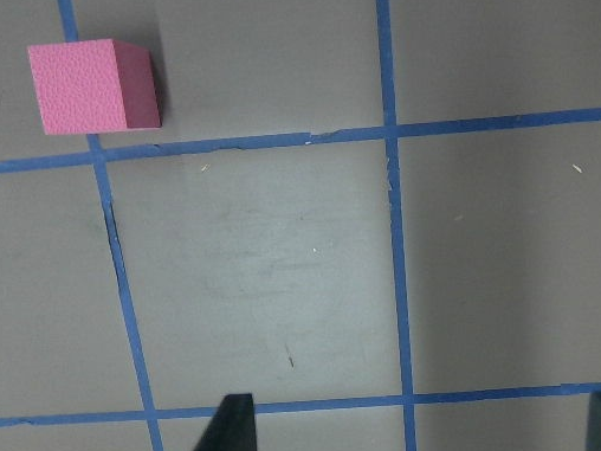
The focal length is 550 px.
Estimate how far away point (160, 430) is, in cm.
51.0
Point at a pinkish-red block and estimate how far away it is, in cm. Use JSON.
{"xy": [94, 84], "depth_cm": 37.0}
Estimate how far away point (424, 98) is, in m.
0.424
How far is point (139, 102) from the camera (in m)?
0.396
